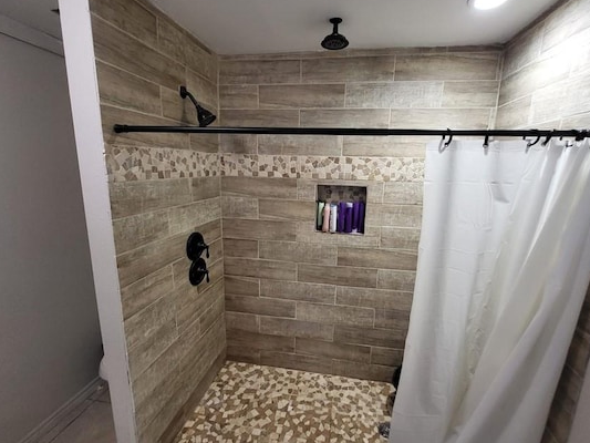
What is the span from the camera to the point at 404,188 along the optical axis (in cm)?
158

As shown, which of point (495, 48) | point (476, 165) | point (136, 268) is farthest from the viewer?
point (495, 48)

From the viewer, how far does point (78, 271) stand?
172cm

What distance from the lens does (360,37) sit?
4.39ft

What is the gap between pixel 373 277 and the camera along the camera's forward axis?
1.72 meters

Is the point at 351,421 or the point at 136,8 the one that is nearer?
the point at 136,8

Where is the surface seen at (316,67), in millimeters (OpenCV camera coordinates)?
(135, -956, 1559)

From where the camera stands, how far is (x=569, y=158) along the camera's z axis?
32.2 inches

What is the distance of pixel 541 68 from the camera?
3.57 feet

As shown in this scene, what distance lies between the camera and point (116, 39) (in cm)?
98

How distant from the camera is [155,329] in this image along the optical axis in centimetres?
128

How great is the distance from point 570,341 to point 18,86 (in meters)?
2.63

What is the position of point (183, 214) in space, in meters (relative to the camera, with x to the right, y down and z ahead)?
(-0.60, -0.04, 1.42)

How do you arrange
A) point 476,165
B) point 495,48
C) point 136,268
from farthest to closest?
point 495,48 → point 136,268 → point 476,165

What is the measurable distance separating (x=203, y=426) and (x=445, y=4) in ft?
8.10

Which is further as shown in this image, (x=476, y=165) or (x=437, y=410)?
(x=437, y=410)

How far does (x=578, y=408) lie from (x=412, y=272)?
88 centimetres

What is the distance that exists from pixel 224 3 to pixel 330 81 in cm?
70

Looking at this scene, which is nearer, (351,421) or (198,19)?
(198,19)

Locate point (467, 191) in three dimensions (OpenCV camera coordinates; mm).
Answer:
(683, -121, 984)

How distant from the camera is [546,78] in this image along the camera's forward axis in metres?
1.06

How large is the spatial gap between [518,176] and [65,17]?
1692 millimetres

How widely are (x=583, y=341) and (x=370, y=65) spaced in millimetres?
1582
